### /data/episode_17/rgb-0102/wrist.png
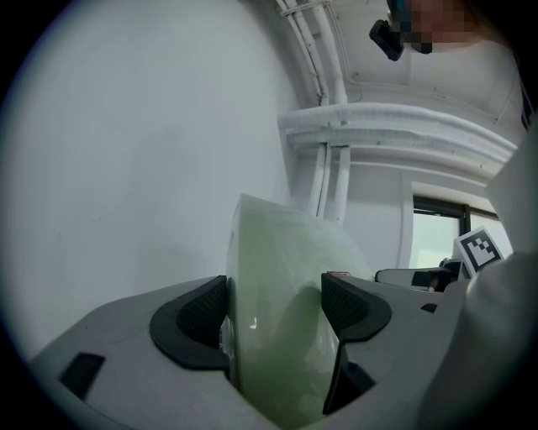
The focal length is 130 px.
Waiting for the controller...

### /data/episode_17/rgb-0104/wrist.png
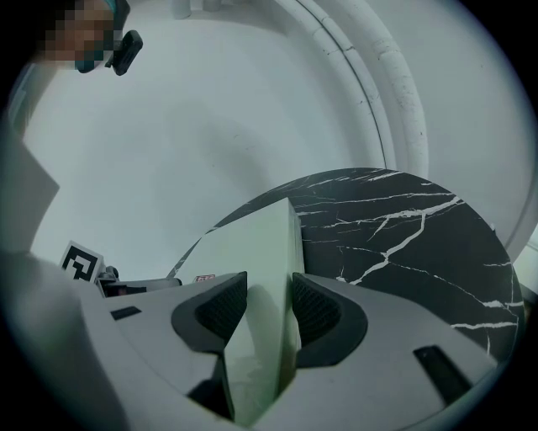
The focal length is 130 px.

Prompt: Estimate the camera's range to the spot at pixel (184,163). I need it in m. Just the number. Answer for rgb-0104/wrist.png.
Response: 0.462

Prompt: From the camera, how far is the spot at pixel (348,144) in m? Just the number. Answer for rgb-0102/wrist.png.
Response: 0.828

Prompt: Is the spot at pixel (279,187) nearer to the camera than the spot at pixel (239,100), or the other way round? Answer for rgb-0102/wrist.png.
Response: spot at pixel (239,100)

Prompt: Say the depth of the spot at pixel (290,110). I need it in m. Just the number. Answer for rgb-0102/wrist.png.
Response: 0.977

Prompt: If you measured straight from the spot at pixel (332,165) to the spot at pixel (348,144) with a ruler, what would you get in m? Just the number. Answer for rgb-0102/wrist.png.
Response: 0.212

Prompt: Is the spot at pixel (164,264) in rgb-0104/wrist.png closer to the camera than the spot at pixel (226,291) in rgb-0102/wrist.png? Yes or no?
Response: no

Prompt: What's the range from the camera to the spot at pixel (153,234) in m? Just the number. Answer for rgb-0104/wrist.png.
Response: 0.486

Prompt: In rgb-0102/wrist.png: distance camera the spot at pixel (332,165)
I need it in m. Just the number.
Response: 0.954

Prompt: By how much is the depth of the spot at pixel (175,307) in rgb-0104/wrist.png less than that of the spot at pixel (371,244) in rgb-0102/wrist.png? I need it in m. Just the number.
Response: 0.772

